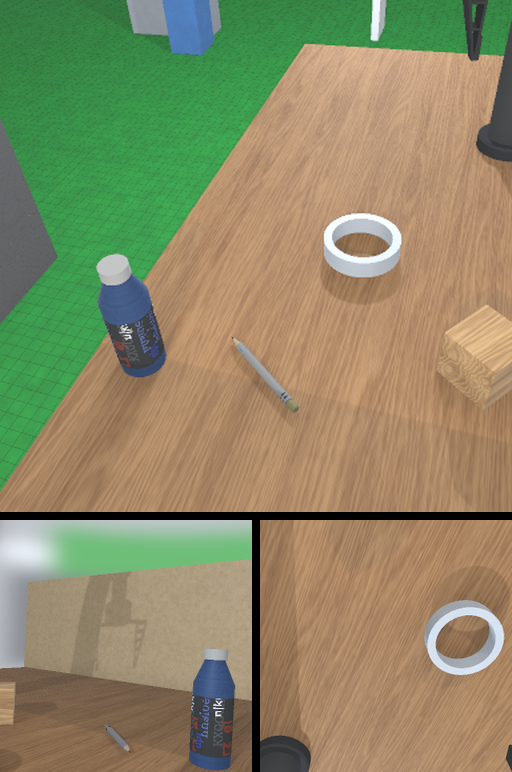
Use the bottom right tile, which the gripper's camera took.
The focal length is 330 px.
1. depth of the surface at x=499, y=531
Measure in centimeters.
About 37.4 centimeters.
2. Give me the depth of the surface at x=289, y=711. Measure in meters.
I'd say 0.486 meters.
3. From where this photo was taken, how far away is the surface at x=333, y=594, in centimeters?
40.1 centimeters, roughly.
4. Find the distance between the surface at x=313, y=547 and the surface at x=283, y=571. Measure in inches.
I'd say 1.9 inches.
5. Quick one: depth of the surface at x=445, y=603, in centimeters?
Estimated at 41.4 centimeters.
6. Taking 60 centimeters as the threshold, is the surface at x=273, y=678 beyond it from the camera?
no
